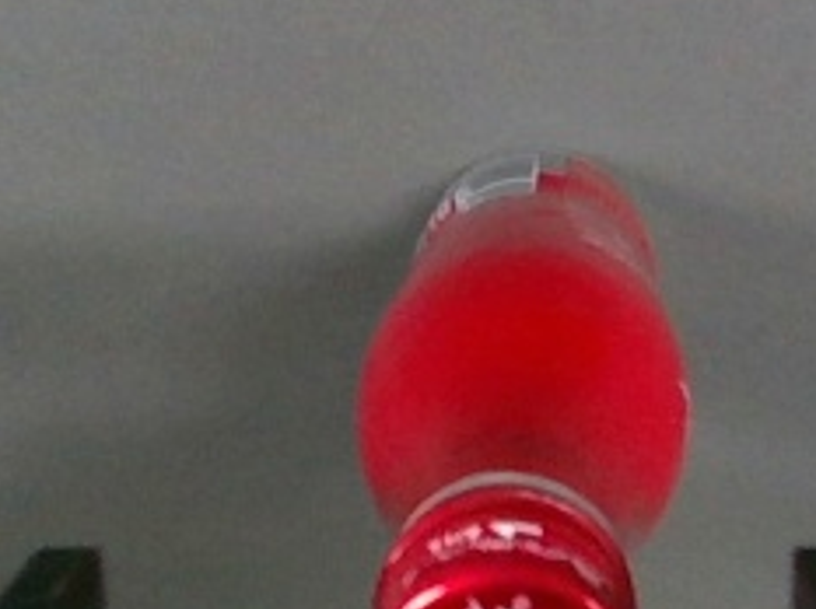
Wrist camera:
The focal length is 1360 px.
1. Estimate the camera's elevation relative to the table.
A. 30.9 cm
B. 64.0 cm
A
